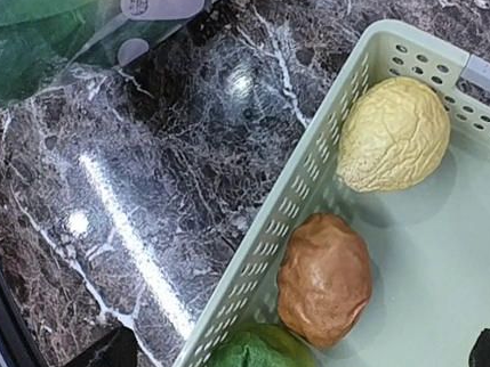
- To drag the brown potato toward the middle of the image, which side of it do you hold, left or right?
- left
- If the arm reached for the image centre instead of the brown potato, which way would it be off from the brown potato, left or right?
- left
